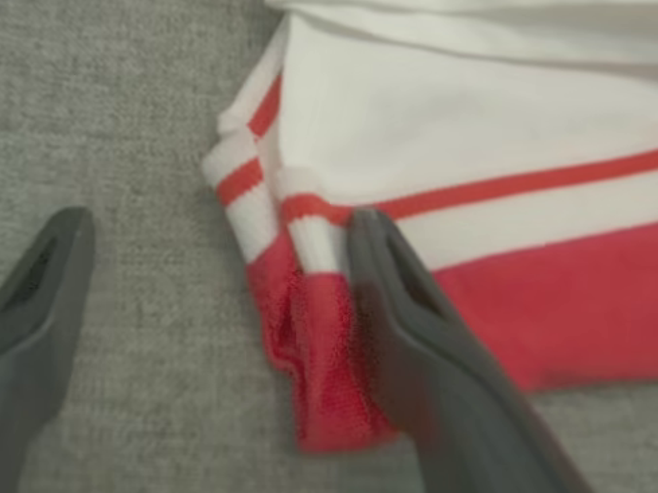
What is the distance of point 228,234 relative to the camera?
0.10m

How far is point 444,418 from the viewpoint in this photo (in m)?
0.08

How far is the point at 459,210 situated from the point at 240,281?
0.04 m

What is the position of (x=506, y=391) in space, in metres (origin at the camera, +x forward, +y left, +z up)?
(0.078, -0.019, -0.016)

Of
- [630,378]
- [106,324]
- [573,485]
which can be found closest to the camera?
[573,485]

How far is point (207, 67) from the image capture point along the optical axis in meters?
0.11

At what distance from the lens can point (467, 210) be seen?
11.0cm

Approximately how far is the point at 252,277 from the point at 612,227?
2.38 inches

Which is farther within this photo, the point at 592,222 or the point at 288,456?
the point at 592,222

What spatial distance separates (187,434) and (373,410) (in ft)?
0.08

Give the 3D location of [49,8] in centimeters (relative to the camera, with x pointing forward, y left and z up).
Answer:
(10.5, 4.8, 4.2)

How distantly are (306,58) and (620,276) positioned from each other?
61mm

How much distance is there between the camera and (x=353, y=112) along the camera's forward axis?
0.11m

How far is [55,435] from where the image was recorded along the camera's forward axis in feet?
0.27

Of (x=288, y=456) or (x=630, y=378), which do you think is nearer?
(x=288, y=456)

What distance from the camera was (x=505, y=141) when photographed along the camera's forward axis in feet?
0.38

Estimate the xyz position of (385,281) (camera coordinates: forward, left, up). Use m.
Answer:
(0.090, -0.007, -0.004)

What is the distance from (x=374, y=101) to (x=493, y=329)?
4.1 centimetres

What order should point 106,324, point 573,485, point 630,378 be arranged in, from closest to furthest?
point 573,485, point 106,324, point 630,378

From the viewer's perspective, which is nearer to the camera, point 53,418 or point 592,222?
point 53,418

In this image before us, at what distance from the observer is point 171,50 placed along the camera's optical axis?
0.361ft

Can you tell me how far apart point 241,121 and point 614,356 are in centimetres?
6.8

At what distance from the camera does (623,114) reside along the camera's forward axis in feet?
0.41
